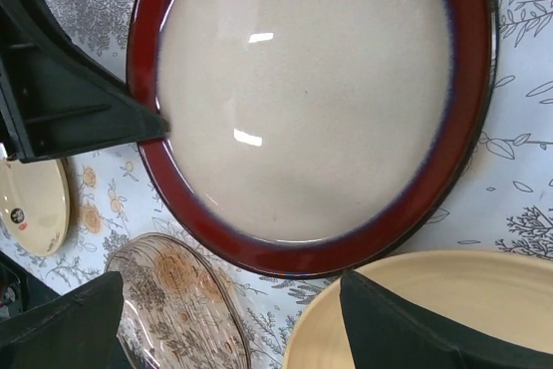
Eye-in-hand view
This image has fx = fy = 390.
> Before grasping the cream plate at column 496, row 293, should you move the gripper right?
yes
